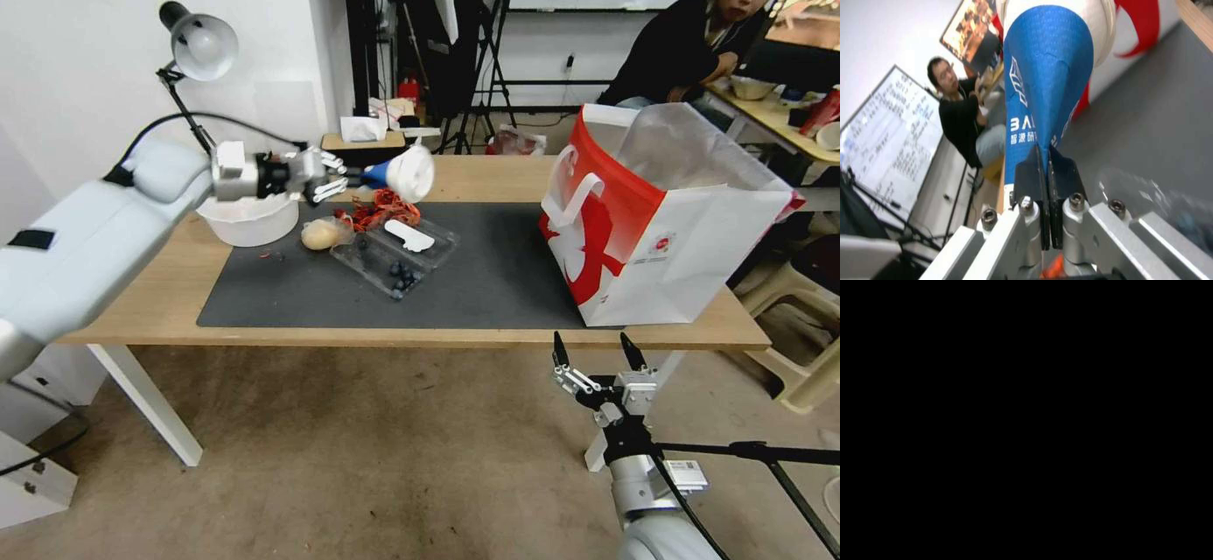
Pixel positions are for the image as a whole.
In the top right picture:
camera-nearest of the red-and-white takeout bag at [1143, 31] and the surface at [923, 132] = the red-and-white takeout bag at [1143, 31]
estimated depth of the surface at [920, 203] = 235 centimeters
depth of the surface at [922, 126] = 252 centimeters
